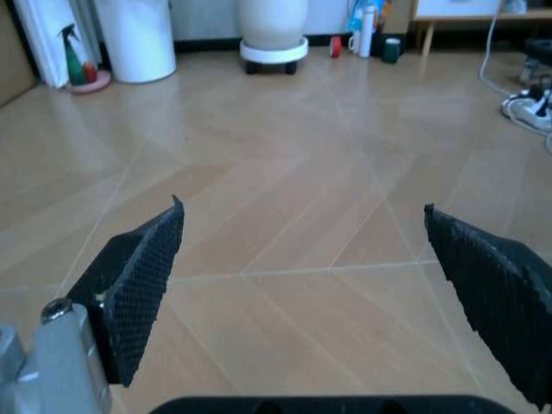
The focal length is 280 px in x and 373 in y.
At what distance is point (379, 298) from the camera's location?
57.8 centimetres

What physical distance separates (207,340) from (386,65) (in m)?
1.582

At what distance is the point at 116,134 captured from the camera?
1.119 metres

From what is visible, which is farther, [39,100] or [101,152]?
[39,100]

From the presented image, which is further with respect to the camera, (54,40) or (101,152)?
(54,40)

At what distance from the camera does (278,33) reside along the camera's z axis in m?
1.436

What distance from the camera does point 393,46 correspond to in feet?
5.293

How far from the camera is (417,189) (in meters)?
0.827

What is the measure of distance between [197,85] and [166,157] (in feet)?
2.001

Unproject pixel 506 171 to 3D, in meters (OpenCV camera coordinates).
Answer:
(0.746, -0.090, 0.884)

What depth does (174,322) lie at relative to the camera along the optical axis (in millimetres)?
549

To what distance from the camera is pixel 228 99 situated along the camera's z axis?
4.371 feet

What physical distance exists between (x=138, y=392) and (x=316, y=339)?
316 millimetres

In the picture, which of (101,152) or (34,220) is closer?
(34,220)

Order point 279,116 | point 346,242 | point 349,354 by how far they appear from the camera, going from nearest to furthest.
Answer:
point 349,354
point 346,242
point 279,116

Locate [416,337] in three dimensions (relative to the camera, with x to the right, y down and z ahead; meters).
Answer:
(0.267, 0.181, 0.519)

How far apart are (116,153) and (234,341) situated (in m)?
0.776

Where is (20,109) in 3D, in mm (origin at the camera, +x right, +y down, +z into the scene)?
(-1202, -354, 1311)

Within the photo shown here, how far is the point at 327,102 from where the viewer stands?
4.207 feet

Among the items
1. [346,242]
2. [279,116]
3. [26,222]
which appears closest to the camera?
[346,242]

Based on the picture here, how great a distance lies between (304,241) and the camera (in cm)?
69.2

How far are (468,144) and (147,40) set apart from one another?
151.4 cm

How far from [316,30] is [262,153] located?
4.135 feet
